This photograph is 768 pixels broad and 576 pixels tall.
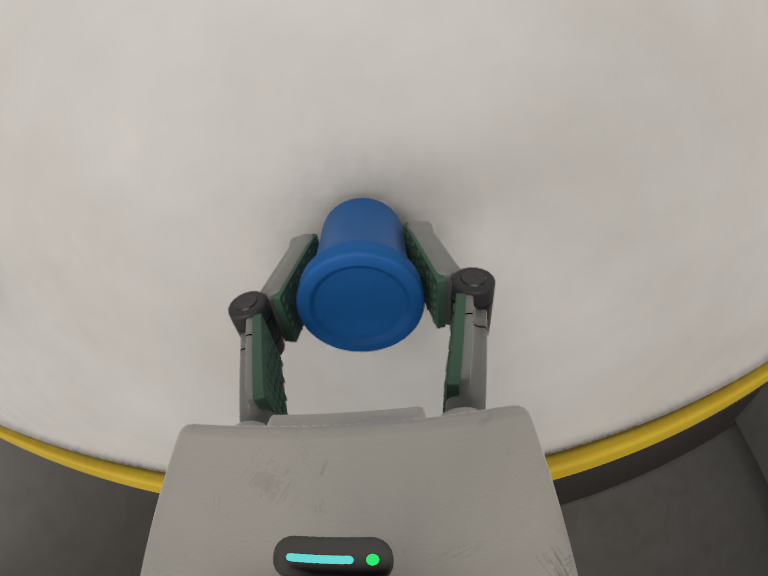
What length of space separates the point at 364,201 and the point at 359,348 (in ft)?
0.224

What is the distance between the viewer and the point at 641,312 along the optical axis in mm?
235

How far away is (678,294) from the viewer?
0.225 metres

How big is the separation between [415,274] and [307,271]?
3.8 cm

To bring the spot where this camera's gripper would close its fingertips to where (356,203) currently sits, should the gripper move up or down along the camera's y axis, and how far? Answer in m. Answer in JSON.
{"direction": "up", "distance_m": 0.026}

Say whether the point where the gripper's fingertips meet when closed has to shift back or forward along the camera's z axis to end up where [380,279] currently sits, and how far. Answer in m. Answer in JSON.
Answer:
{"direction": "back", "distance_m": 0.039}

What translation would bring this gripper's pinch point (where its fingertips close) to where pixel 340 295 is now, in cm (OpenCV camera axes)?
(-0.6, 1.6, -3.5)

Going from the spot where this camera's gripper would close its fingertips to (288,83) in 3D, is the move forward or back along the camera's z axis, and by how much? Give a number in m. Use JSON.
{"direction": "back", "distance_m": 0.023}

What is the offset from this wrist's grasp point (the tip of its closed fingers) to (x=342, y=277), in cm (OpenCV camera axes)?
(-0.5, 1.0, -4.0)

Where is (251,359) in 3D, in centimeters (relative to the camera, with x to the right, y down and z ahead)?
(-4.0, 2.2, 9.6)

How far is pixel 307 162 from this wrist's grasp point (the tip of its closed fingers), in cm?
5.8

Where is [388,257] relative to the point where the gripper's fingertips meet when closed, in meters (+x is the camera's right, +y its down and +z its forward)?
(0.012, 0.003, -0.045)

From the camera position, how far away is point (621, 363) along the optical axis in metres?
0.276

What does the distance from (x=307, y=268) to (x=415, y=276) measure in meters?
0.039

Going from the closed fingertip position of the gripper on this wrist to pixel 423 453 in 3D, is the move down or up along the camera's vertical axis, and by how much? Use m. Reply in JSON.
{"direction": "down", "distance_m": 0.043}

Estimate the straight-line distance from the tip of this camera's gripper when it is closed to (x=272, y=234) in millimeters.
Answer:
61

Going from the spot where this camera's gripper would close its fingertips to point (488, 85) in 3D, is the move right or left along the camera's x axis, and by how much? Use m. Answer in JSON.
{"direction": "right", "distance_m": 0.061}

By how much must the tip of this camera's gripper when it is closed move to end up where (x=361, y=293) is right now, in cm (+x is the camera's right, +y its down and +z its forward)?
(0.2, 1.6, -3.5)

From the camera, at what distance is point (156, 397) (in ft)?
0.926

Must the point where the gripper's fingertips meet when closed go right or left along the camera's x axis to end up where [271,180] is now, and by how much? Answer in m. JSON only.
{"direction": "left", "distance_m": 0.049}
